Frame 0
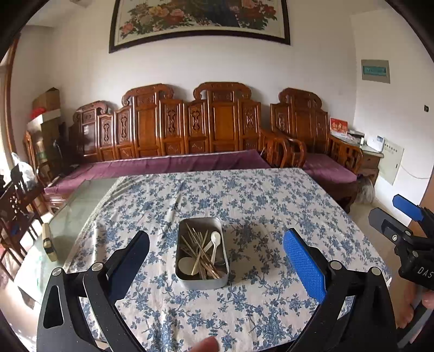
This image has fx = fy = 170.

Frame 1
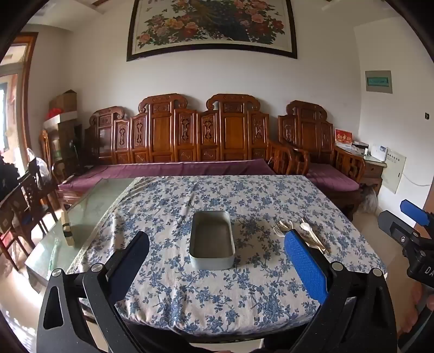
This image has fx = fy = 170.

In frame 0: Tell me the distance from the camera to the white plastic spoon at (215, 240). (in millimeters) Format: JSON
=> {"estimate_mm": 448}
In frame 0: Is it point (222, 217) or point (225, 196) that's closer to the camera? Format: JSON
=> {"estimate": "point (222, 217)"}
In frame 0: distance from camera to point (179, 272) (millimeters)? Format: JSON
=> {"estimate_mm": 346}
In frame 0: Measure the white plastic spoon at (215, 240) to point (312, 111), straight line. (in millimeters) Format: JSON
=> {"estimate_mm": 1644}
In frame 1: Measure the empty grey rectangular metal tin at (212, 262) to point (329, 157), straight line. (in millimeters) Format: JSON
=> {"estimate_mm": 1780}
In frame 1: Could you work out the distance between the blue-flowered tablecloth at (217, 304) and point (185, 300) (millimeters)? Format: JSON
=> {"estimate_mm": 76}
